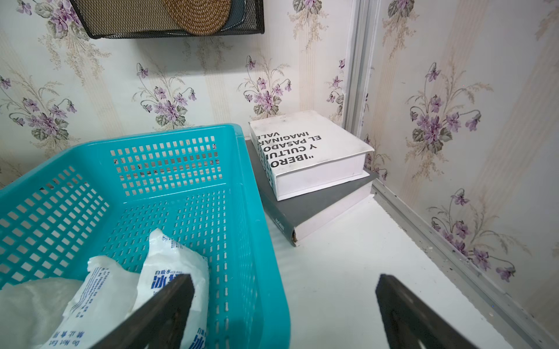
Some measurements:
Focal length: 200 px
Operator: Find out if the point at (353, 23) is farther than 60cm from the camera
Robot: No
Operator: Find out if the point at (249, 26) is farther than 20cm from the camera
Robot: Yes
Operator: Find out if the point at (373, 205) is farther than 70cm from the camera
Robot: No
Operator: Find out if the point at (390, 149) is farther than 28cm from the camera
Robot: Yes
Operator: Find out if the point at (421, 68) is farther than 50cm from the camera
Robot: No
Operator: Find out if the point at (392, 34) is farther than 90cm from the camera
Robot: No
